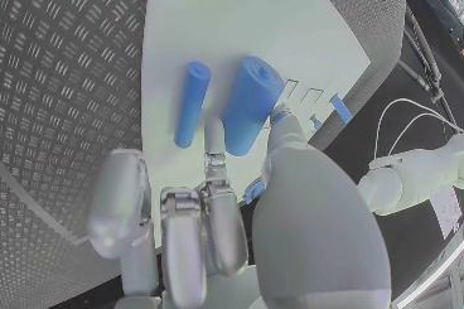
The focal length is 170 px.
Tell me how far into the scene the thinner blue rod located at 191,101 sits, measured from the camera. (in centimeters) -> 9.3
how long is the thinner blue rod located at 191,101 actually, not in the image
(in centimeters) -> 4.9
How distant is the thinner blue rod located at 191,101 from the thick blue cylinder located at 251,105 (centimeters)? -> 3.9
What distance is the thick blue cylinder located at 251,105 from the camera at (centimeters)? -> 11.0
